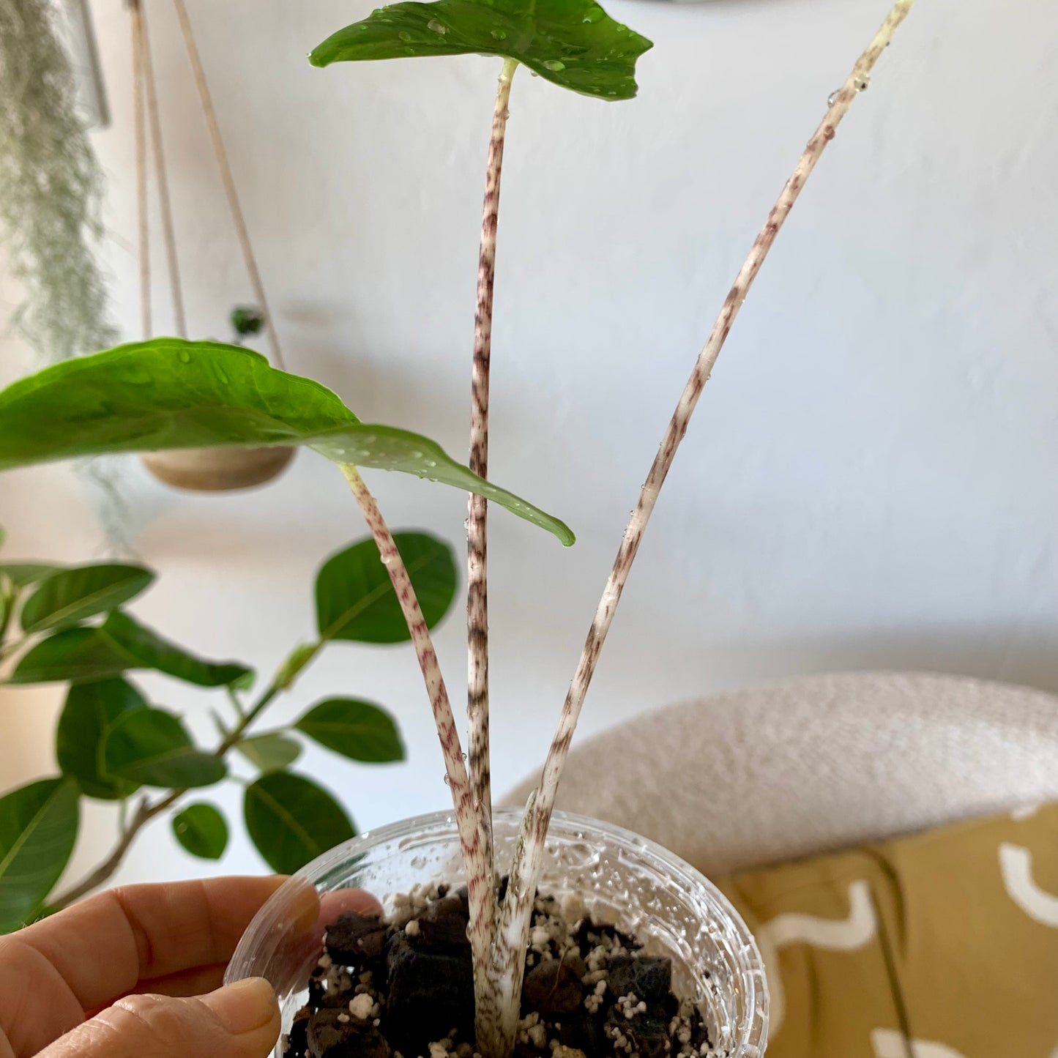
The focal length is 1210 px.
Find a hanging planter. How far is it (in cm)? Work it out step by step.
Position in the image: (217, 468)
Opposite edges: (147, 468), (289, 461)
Span in the image = √((289 - 147)² + (468 - 461)²) = 142 px
Real span ≈ 14.5 cm
Depth = focal length × real span / span in the image = 1210 × 14.5 / 142 = 123.6 cm
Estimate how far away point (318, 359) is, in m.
1.358
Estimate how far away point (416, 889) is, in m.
0.883
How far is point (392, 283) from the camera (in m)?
1.303
